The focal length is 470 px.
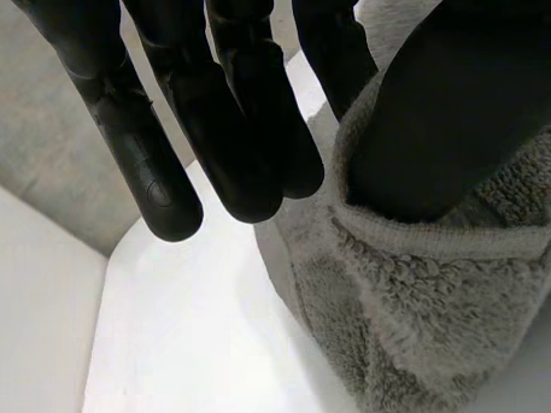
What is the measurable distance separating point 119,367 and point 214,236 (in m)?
0.137

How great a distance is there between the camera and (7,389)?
0.387 meters

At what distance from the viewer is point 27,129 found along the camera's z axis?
0.633m

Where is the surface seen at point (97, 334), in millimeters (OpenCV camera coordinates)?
(-190, 137, 512)

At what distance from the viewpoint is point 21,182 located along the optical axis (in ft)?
2.138

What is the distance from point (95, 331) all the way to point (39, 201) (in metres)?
0.234

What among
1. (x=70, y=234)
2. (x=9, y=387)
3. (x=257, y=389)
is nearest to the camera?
(x=257, y=389)

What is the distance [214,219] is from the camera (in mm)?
454

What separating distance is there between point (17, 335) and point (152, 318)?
0.439ft

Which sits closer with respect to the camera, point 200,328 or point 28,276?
point 200,328

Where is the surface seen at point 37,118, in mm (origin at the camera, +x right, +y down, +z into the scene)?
(-304, -112, 631)

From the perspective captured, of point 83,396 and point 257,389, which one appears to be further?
point 83,396

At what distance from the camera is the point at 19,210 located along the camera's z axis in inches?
24.74

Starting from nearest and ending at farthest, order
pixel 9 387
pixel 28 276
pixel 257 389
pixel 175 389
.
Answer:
pixel 257 389 → pixel 175 389 → pixel 9 387 → pixel 28 276

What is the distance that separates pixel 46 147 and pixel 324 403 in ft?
1.864

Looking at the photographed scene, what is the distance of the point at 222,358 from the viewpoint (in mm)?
290

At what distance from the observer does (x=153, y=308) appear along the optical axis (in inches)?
16.83

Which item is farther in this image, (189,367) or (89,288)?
(89,288)

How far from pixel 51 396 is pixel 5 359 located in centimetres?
5.0

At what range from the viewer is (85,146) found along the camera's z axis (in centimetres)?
65.5

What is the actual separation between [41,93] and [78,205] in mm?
154

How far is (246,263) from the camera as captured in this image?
1.135 ft

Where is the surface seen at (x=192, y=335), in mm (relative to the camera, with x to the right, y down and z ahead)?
(-59, 92, 338)
